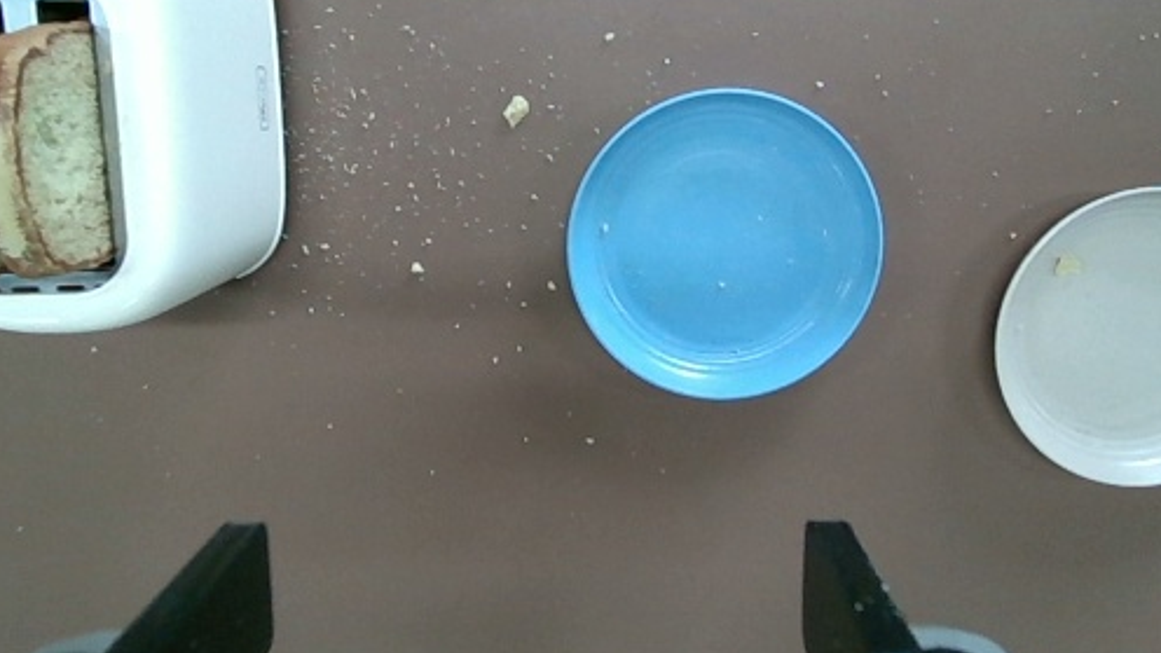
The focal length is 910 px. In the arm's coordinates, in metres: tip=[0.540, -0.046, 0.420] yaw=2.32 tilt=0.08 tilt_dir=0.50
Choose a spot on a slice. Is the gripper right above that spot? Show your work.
Slice: at (31, 90)
Where the gripper would land: (593, 195)
Gap right in the picture ≈ -0.228 m
Gap up in the picture ≈ 0.077 m
Picture right, in the arm's axes = (cos(yaw), sin(yaw)) = (cos(2.32), sin(2.32)) = (-0.681, 0.732)
Picture up, in the arm's axes = (-sin(yaw), cos(yaw)) = (-0.732, -0.681)
Move = gap right × picture right + gap up × picture up = -0.228 × (-0.681, 0.732) + 0.077 × (-0.732, -0.681) = (0.099, -0.219) m
Target = tip + move = (0.540, -0.046) + (0.099, -0.219) = (0.639, -0.265) m
Length of the move = √(0.099² + (-0.219)²) = 0.240 m
Lined up (within 0.02 m)? 0.240 ≥ 0.02, so no
